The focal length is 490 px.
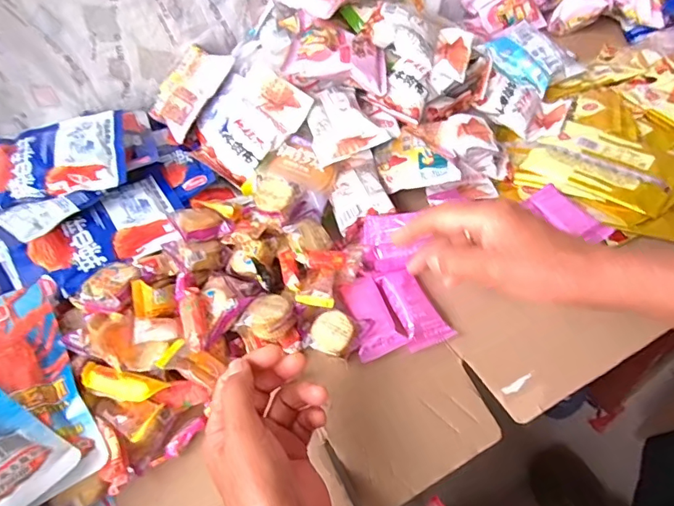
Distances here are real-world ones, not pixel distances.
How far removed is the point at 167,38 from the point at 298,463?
0.562 m

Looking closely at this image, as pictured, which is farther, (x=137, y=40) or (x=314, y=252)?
(x=137, y=40)

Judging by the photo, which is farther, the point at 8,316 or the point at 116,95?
the point at 116,95

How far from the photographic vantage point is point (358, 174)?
56.1 centimetres

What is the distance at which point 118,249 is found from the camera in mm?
501

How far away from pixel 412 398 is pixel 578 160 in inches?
13.46

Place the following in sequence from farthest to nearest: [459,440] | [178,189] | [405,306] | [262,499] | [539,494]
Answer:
[539,494]
[178,189]
[405,306]
[459,440]
[262,499]

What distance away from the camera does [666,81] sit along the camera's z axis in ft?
2.166

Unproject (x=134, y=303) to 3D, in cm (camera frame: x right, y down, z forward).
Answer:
(-18.3, 4.5, 44.3)

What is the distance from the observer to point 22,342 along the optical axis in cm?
43.0

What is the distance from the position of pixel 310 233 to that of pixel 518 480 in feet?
1.858

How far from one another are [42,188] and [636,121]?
2.323 feet

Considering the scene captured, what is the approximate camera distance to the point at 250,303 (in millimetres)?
447

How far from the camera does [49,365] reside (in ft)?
1.385

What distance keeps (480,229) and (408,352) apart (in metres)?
0.150

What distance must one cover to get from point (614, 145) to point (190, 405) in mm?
537

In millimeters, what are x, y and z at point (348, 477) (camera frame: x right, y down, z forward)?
(9, 181, 395)

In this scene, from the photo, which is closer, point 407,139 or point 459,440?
point 459,440

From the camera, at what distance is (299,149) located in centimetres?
54.8

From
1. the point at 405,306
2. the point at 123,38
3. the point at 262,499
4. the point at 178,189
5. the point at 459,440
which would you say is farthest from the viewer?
the point at 123,38

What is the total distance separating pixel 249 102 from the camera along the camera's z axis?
553mm

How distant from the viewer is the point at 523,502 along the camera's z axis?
76.4 centimetres

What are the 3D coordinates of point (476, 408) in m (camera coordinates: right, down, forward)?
(0.122, 0.136, 0.430)
